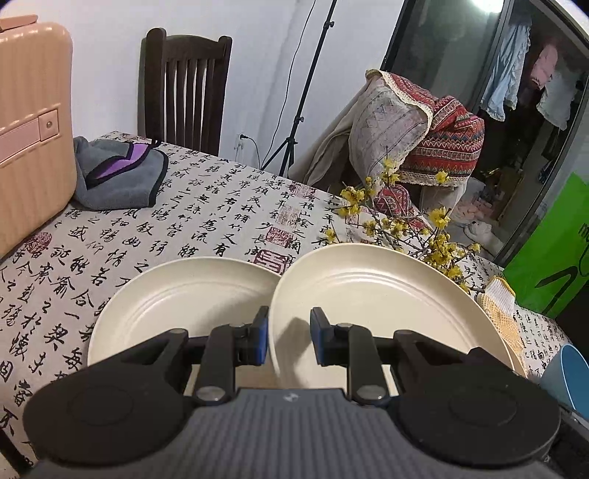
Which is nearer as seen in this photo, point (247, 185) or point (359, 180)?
point (247, 185)

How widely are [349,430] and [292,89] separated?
1.637 m

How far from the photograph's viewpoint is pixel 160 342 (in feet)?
0.271

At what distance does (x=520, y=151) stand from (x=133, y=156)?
4.213 meters

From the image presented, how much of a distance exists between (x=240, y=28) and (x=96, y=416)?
1190mm

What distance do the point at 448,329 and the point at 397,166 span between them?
2.009ft

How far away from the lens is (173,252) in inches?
11.22

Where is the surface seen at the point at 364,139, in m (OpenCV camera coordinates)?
(0.222, -0.326, 0.784)

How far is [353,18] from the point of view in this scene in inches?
44.13

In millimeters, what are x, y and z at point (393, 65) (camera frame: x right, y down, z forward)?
(638, -1139, 1389)

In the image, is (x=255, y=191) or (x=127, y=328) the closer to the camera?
(x=127, y=328)

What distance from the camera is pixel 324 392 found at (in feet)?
0.201

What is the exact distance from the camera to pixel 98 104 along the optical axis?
40.7cm

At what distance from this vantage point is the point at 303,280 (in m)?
0.185

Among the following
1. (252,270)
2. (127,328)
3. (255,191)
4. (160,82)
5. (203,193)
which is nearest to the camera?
(127,328)

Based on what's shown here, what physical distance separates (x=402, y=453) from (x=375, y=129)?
2.776ft

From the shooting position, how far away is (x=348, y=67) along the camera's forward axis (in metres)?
1.335

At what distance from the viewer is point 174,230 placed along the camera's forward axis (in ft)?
1.021

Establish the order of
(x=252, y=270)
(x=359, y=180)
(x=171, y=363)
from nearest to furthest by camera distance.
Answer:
(x=171, y=363) → (x=252, y=270) → (x=359, y=180)

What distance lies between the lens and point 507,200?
294.9cm

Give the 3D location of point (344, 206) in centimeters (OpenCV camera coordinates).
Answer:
(8.9, -6.6, 46.5)

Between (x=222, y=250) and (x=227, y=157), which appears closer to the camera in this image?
(x=222, y=250)

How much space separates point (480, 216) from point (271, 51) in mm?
3143
